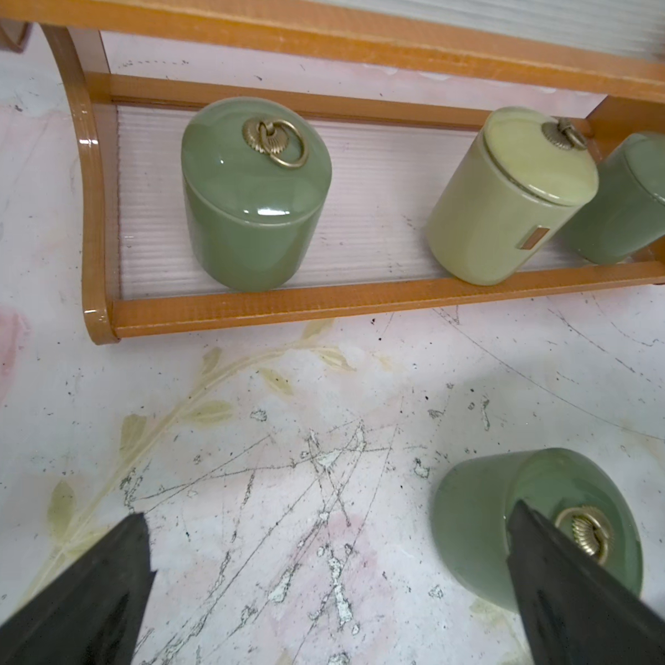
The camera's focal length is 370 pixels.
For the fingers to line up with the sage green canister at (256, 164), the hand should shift three centimetres left.
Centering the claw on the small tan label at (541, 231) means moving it thirteen centimetres right and three centimetres up.
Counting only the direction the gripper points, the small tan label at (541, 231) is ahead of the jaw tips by seventeen centimetres.
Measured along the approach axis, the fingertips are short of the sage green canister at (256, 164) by twelve centimetres.
